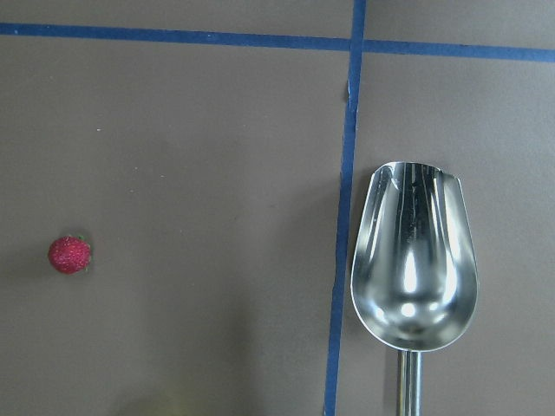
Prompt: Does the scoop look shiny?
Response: Yes, it has bright reflections on its smooth surface.

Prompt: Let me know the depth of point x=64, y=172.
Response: Depth: 34.5 centimeters.

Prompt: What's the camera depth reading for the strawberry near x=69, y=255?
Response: Somewhere near 32.7 centimeters.

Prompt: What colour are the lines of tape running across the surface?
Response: The lines of tape are blue.

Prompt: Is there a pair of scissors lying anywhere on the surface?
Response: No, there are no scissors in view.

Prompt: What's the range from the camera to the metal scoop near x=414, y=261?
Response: 31.8 centimeters, roughly.

